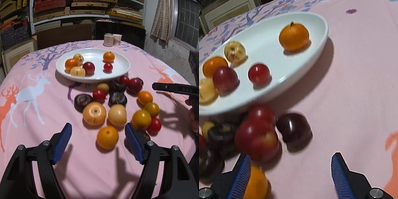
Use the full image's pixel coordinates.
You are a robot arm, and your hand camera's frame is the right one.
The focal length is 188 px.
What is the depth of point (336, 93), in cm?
19.9
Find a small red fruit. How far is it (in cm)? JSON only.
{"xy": [259, 74], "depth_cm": 23.4}
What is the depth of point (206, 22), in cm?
143.5
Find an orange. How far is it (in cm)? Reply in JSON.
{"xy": [257, 190], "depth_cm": 13.7}
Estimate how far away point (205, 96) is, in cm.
26.4
